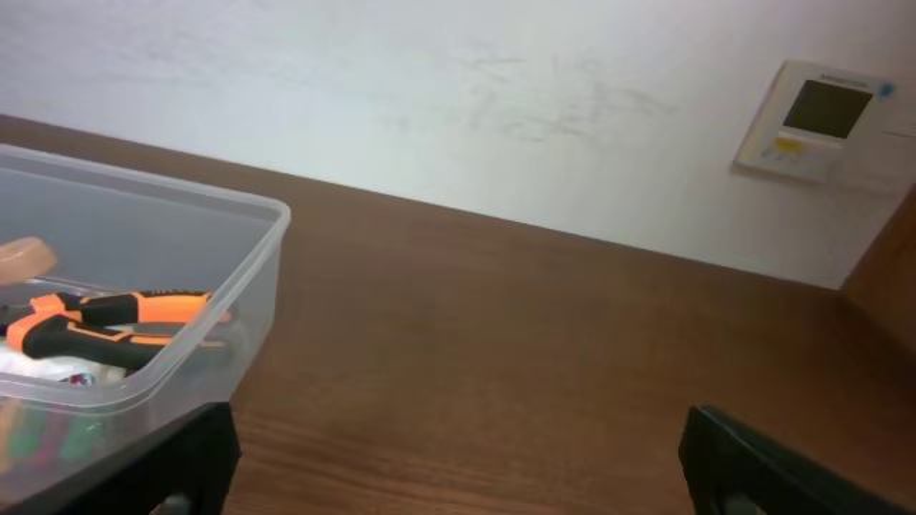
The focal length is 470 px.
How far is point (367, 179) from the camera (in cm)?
62.4
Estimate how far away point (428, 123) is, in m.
0.58
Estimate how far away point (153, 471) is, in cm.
7.0
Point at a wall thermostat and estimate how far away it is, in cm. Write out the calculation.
Location: (822, 122)
Endpoints: (760, 110), (869, 134)
Span in pixels = sqrt((869 - 760)^2 + (134 - 110)^2) = 112 px
True span: about 13.4 cm
Distance from the camera = focal length * true span / span in pixels = 470 * 13.4 / 112 = 56.2 cm
